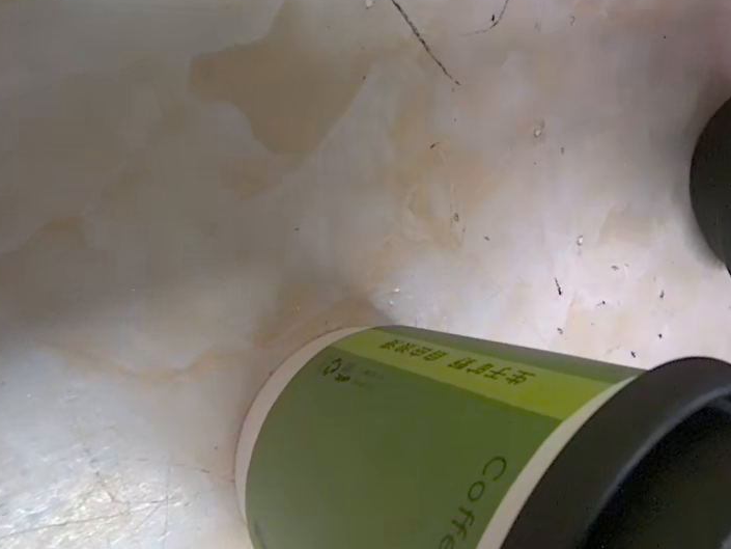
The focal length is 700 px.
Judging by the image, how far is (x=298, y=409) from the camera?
16.2cm

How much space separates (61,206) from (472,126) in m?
0.102

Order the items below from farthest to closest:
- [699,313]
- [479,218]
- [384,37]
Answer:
[699,313], [479,218], [384,37]

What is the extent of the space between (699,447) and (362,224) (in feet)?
0.373

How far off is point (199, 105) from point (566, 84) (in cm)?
11.2

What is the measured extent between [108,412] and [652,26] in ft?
0.655

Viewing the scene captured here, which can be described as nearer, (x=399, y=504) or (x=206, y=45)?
(x=399, y=504)

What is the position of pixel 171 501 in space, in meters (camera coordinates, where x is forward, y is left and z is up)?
(0.174, 0.040, -0.048)

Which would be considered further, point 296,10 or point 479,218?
point 479,218

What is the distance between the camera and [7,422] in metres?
0.157

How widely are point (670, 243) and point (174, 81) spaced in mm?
183

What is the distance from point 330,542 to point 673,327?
0.188m

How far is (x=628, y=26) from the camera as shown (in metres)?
0.226

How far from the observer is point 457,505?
0.332 feet

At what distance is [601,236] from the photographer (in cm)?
23.3

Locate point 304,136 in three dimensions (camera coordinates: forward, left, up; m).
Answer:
(0.177, 0.012, 0.031)

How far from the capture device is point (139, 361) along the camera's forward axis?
0.547 ft

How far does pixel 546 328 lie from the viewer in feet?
0.742

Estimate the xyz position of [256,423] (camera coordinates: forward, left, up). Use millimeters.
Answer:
(175, 23, -33)

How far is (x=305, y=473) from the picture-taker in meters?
0.147

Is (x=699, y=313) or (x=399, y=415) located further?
(x=699, y=313)

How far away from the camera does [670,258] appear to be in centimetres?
25.5

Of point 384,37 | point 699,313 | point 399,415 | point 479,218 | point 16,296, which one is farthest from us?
point 699,313
